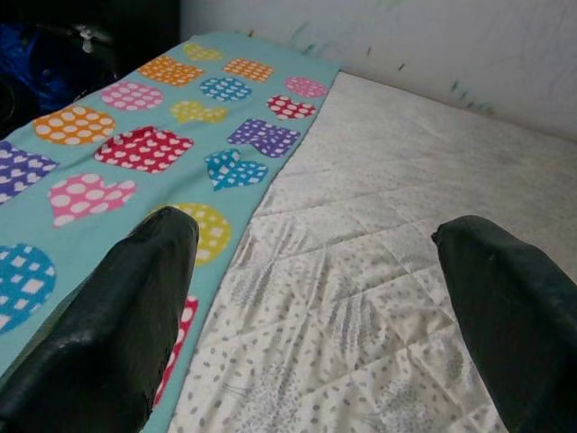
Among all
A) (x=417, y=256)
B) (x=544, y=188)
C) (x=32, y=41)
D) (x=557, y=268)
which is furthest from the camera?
(x=32, y=41)

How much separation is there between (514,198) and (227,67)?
0.81 metres

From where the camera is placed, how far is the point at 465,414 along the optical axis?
1.415 feet

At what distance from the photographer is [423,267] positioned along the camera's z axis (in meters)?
0.60

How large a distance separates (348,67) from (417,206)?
2.342ft

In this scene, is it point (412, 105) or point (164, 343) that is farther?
point (412, 105)

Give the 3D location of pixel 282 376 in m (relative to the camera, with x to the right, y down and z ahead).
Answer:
(-0.008, 0.188, 0.424)

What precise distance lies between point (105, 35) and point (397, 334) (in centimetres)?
107.8

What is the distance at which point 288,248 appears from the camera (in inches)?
22.70

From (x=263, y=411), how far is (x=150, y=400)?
362mm

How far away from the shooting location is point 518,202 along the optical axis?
32.79 inches

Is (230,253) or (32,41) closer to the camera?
(230,253)

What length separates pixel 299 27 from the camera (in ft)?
4.02

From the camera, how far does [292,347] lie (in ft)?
1.49

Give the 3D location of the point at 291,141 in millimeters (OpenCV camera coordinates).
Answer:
(5, -160, 825)

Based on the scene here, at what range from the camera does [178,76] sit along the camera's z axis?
0.94 m

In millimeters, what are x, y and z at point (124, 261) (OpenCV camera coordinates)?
(-31, 9, 68)

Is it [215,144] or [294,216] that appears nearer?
[294,216]

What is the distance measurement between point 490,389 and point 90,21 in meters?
1.24

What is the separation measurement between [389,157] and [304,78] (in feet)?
1.32

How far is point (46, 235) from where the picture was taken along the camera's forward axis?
1.633ft

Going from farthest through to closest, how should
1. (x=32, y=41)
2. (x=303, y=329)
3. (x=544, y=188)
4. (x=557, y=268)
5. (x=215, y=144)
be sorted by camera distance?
(x=32, y=41) → (x=544, y=188) → (x=215, y=144) → (x=303, y=329) → (x=557, y=268)

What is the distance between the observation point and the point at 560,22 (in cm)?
105.0
